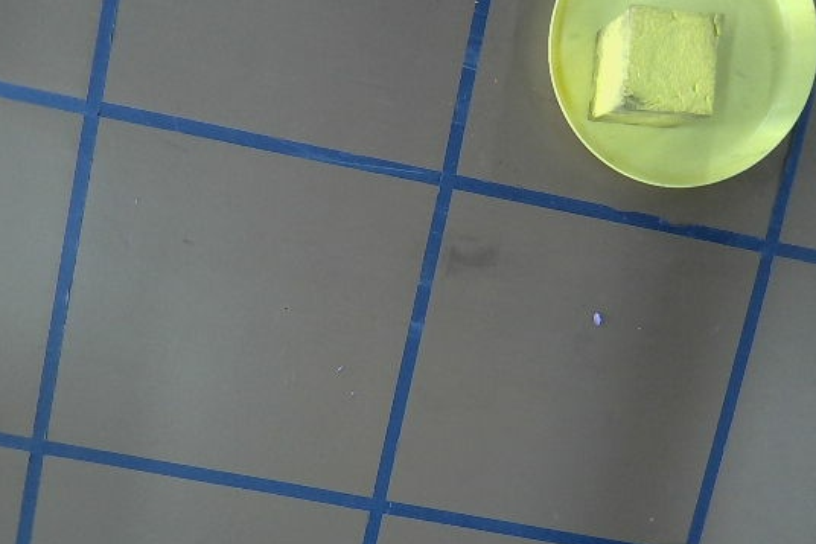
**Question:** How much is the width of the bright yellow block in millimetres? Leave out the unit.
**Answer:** 75

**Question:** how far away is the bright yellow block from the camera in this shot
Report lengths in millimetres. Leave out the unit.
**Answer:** 422

